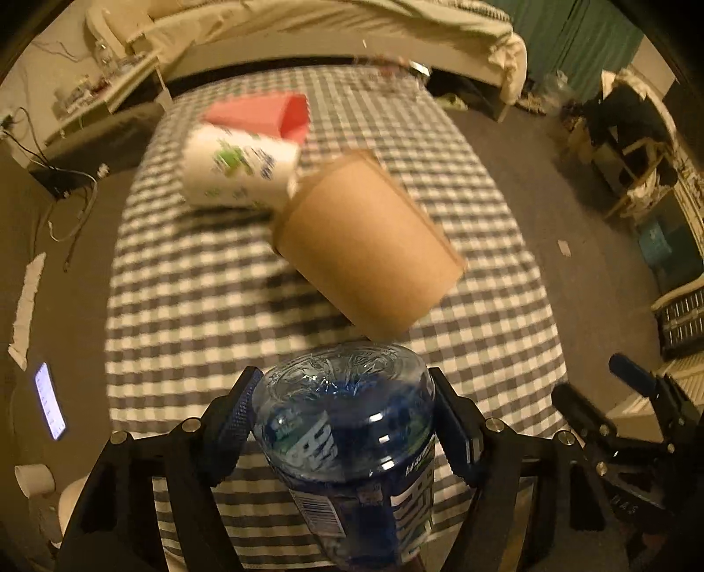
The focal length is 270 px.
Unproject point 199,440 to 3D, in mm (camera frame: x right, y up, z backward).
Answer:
(-45, -44, -69)

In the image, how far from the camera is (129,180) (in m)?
0.467

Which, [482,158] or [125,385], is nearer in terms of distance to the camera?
[125,385]

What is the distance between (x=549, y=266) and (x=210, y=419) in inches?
46.15

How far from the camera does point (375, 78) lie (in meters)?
0.302

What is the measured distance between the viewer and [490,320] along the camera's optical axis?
0.193 m

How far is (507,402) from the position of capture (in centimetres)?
17.2

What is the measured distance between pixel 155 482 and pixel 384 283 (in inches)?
8.48

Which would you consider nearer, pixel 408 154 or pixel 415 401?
pixel 415 401

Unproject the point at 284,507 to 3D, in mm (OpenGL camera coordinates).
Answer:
(-39, -138, -139)

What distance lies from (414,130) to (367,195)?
215 mm

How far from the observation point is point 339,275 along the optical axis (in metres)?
0.134

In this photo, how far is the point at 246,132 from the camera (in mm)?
164

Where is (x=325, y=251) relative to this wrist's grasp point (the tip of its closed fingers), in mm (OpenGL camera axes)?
(-8, 60, -1)

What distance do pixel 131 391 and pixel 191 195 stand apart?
0.513 feet

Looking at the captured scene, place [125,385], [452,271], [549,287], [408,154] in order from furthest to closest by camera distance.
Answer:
[549,287]
[408,154]
[125,385]
[452,271]

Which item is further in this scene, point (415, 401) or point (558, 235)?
point (558, 235)

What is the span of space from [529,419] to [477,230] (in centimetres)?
17.2

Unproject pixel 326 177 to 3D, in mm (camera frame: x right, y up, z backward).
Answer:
(-8, 61, -124)

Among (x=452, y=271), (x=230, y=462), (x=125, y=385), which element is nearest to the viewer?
(x=230, y=462)

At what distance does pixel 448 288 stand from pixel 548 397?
0.539 ft

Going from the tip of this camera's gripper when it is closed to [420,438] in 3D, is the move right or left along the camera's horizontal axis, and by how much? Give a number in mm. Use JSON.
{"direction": "right", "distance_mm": 26}

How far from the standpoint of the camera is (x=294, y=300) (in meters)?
0.188

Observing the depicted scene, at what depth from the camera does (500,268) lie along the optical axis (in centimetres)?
20.9

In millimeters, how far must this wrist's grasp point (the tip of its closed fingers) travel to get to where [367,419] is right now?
59

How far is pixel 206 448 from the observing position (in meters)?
0.066

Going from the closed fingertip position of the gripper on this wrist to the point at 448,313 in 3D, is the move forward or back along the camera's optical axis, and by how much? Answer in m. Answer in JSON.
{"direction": "forward", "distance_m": 0.062}
